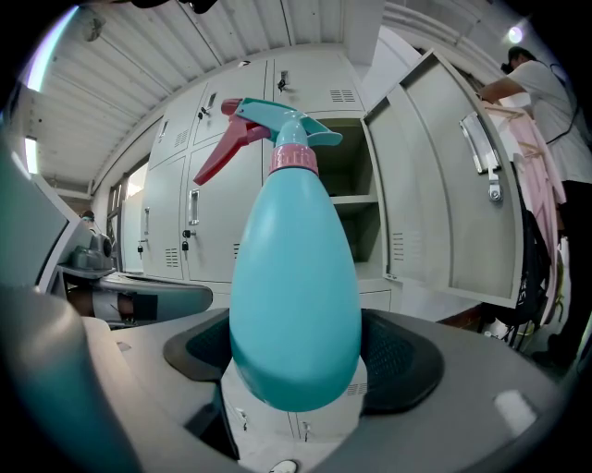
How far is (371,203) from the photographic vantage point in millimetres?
361

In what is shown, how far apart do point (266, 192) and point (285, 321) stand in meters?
0.074

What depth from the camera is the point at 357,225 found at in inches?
24.12

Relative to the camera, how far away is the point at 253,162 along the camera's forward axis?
32.5 cm

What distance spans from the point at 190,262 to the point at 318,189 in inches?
17.02

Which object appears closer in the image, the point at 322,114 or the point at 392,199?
the point at 392,199

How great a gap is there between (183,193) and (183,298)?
1.335 ft

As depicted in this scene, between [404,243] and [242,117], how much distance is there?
31.9 cm

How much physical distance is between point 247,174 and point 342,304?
0.357m

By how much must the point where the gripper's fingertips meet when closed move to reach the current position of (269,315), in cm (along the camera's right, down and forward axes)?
(-0.6, -1.6, -4.5)

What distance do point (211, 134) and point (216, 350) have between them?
53.6 cm

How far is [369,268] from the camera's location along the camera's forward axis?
39.2 centimetres

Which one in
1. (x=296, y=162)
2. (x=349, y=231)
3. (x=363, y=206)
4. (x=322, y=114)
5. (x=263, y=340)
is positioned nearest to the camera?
(x=263, y=340)

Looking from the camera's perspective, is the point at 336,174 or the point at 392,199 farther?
the point at 336,174

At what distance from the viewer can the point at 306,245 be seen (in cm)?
7.0

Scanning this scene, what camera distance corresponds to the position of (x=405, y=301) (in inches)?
11.75

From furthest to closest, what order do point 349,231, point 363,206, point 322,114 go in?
point 349,231, point 363,206, point 322,114

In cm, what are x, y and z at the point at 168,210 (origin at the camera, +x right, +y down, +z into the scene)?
(-42.1, -9.2, 36.6)

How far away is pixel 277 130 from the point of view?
9.6 cm

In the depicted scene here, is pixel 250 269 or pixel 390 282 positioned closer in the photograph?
pixel 250 269

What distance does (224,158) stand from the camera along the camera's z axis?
0.095 meters

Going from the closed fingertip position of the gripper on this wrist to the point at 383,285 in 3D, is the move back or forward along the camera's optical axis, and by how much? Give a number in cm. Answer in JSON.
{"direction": "forward", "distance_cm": 17.3}

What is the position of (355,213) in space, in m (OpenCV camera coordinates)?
(0.255, -0.102, 0.567)

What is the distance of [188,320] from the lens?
62 mm

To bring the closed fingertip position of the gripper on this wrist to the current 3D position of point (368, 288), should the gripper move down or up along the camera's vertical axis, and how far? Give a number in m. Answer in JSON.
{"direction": "down", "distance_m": 0.062}

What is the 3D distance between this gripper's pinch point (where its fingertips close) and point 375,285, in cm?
26.1

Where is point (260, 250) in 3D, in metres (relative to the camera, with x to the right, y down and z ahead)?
(-0.018, 0.007, 0.070)
